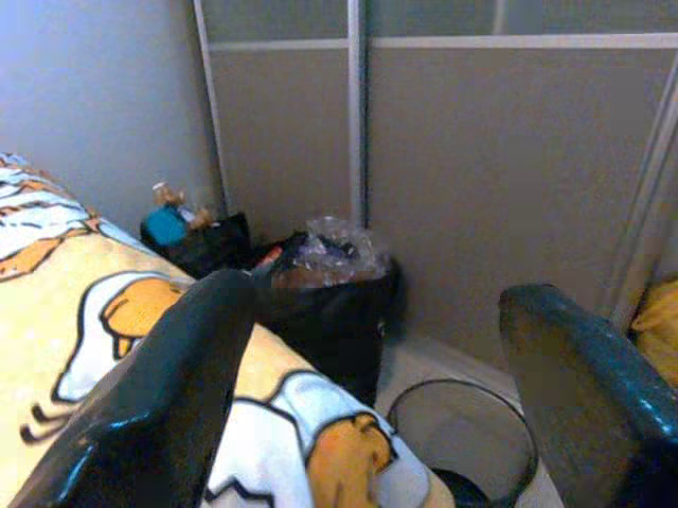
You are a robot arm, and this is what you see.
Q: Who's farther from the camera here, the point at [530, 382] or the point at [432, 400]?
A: the point at [432, 400]
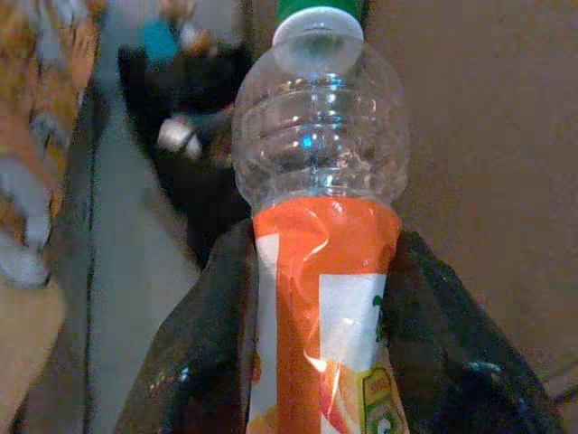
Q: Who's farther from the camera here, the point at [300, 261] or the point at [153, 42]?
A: the point at [153, 42]
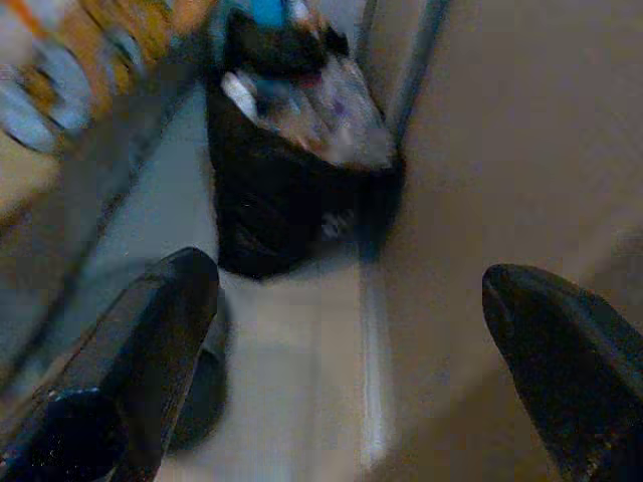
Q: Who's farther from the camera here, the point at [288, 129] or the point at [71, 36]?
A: the point at [288, 129]
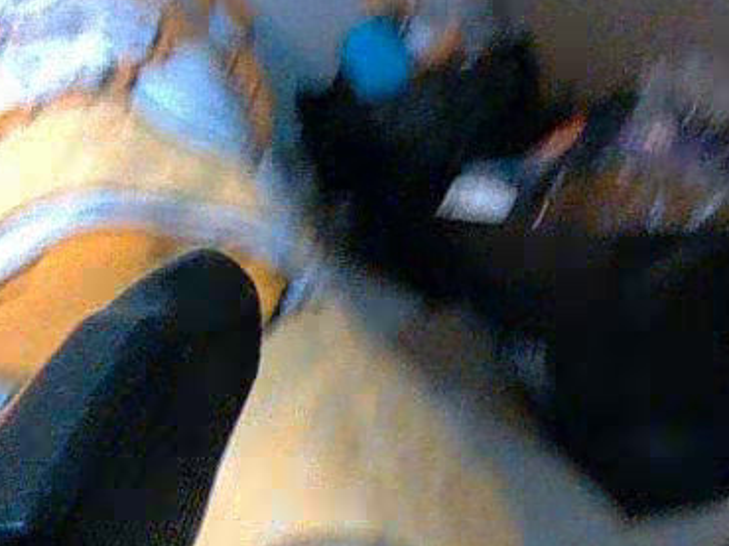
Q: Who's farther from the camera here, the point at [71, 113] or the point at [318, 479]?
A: the point at [71, 113]
